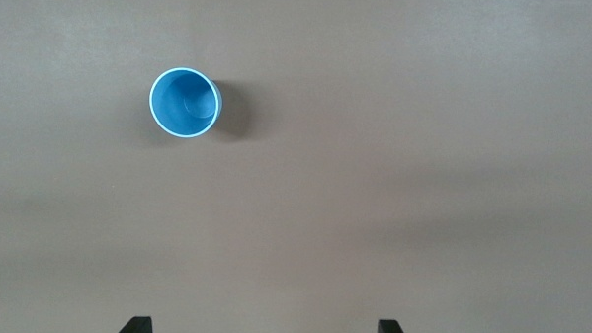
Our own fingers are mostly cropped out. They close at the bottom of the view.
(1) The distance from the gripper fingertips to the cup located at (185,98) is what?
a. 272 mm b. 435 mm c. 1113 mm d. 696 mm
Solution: b.
